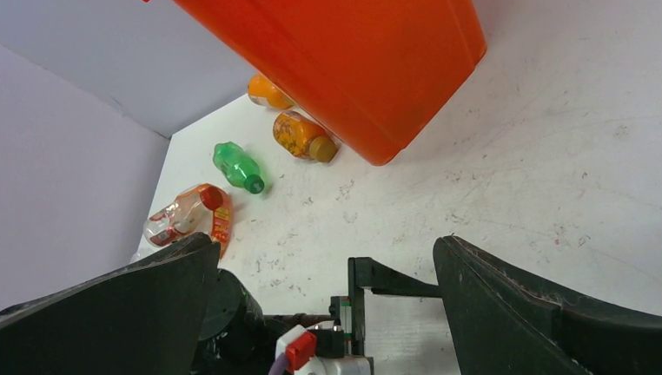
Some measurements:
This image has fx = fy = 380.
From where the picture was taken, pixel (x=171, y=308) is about 10.8 centimetres away.
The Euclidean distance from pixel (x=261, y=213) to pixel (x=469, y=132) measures 36.3 centimetres.
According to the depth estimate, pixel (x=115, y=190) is 91.3 centimetres from the camera.
